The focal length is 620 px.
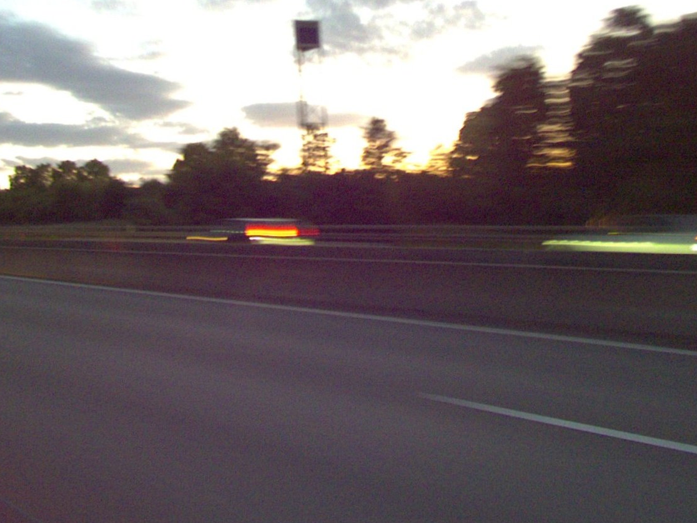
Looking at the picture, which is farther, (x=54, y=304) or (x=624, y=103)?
(x=624, y=103)

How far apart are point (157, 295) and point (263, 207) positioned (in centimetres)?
4365

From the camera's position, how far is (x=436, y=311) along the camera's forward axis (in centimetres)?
994

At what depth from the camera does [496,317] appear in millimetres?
9395

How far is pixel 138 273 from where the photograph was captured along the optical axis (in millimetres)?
14951

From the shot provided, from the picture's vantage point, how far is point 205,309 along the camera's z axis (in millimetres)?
11001

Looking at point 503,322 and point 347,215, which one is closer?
point 503,322

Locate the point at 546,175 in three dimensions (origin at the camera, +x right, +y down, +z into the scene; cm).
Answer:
(1127, -486, 3663)

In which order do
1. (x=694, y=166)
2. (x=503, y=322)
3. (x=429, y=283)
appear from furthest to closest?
1. (x=694, y=166)
2. (x=429, y=283)
3. (x=503, y=322)

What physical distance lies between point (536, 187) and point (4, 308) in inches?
1165

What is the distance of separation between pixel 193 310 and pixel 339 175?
4943 cm

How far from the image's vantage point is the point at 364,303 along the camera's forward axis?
10.8m

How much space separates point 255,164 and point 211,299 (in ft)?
164

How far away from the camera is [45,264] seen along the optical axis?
700 inches

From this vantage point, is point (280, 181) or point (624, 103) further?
point (280, 181)

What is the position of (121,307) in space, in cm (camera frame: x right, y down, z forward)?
(-422, 84, 1131)

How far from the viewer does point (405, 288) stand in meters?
10.4

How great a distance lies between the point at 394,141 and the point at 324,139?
9.71 metres

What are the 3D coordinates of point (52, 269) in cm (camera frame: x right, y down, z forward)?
(-858, 24, 1745)

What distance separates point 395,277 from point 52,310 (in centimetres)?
622

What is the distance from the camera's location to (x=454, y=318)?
9.79 m

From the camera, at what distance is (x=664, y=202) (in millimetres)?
30492

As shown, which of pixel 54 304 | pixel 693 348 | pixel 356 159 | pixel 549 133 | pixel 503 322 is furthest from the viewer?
pixel 356 159
